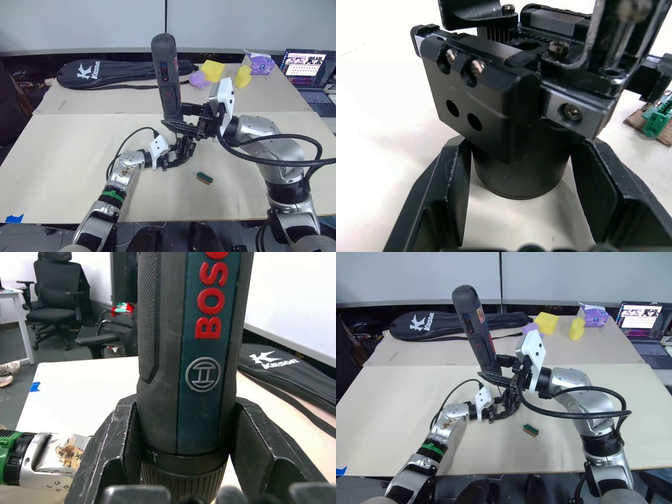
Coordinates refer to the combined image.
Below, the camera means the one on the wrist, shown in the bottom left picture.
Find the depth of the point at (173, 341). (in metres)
0.061
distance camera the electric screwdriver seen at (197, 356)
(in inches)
2.4
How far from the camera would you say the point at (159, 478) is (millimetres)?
77
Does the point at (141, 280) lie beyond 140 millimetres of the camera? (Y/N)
N.
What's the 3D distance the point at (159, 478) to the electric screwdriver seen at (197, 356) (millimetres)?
47
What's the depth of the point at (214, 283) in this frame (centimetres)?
5.8
